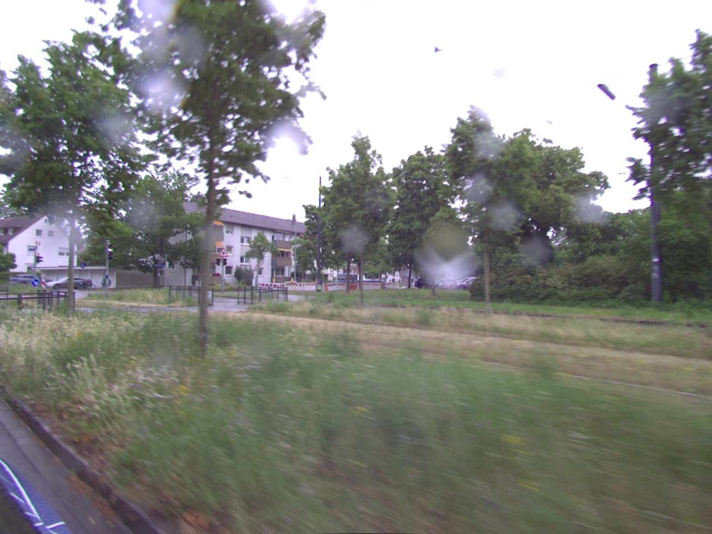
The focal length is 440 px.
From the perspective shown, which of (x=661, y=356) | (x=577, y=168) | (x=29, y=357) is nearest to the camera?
(x=29, y=357)

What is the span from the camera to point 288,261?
70256 millimetres

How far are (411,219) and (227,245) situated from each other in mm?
39562

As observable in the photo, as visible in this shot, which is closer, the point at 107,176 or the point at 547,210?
the point at 107,176

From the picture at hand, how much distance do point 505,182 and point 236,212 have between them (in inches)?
2410

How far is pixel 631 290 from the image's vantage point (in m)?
21.1

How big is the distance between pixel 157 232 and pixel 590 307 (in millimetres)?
42470

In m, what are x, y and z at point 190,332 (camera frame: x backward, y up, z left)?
(-7.65, -1.08, 2.81)

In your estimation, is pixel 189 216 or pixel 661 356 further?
pixel 189 216

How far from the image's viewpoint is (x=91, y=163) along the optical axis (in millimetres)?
10862

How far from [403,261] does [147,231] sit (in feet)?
103

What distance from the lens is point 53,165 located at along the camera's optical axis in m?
9.87

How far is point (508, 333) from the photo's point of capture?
11548 millimetres

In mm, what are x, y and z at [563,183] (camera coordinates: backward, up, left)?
(-25912, 4823, -12300)

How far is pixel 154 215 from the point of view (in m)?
47.5

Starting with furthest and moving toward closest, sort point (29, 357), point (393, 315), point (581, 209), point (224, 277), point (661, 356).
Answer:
1. point (224, 277)
2. point (581, 209)
3. point (393, 315)
4. point (661, 356)
5. point (29, 357)

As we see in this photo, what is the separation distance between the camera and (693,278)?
1921 centimetres

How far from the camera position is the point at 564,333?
11.0 m

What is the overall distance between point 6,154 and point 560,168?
27.0 m

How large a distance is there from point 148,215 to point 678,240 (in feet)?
166

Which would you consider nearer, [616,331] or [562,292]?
[616,331]

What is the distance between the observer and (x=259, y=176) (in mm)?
8022

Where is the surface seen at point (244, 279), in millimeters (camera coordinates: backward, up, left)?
(-60930, -1683, 15054)
